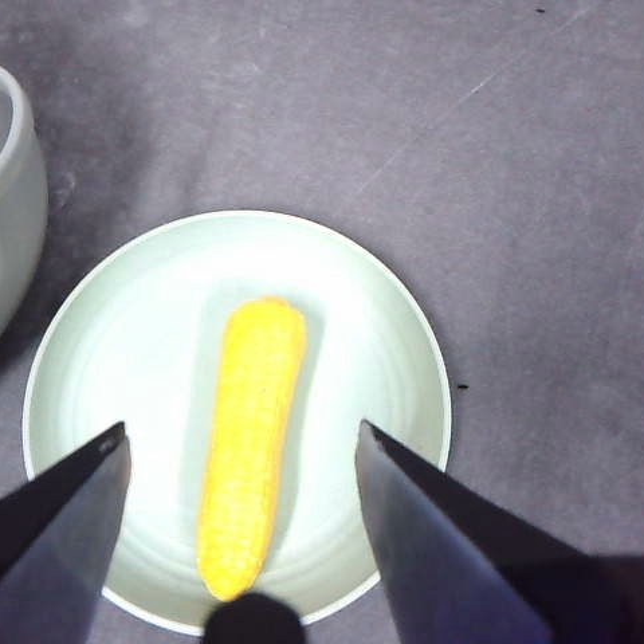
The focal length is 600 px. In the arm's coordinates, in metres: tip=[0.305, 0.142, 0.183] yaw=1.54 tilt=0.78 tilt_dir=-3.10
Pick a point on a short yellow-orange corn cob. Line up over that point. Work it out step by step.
Short yellow-orange corn cob: pixel (251, 443)
Going straight down, the gripper lands at: (261, 507)
Error right in the image: about -0.004 m
Error up in the image: about 0.026 m
Image right, in the arm's axes = (cos(yaw), sin(yaw)) = (cos(1.54), sin(1.54)) = (0.031, 1.000)
Image up, in the arm's axes = (-sin(yaw), cos(yaw)) = (-1.000, 0.031)
Move = error right * image right + error up * image up = -0.004 * (0.031, 1.000) + 0.026 * (-1.000, 0.031) = (-0.026, -0.003) m
Goal = tip + move = (0.305, 0.142) + (-0.026, -0.003) = (0.279, 0.139) m
Distance to move = sqrt((-0.026)^2 + (-0.003)^2) = 0.026 m
Lined up before the move (within 0.02 m)? 0.026 >= 0.02, so no
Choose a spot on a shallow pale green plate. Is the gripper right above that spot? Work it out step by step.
Shallow pale green plate: pixel (125, 349)
Going straight down, the gripper lands at: (261, 507)
Error right in the image: about -0.073 m
Error up in the image: about 0.082 m
Image right, in the arm's axes = (cos(yaw), sin(yaw)) = (cos(1.54), sin(1.54)) = (0.031, 1.000)
Image up, in the arm's axes = (-sin(yaw), cos(yaw)) = (-1.000, 0.031)
Move = error right * image right + error up * image up = -0.073 * (0.031, 1.000) + 0.082 * (-1.000, 0.031) = (-0.084, -0.070) m
Goal = tip + move = (0.305, 0.142) + (-0.084, -0.070) = (0.221, 0.072) m
Distance to move = sqrt((-0.084)^2 + (-0.070)^2) = 0.109 m
Lined up (within 0.02 m)? 0.109 >= 0.02, so no
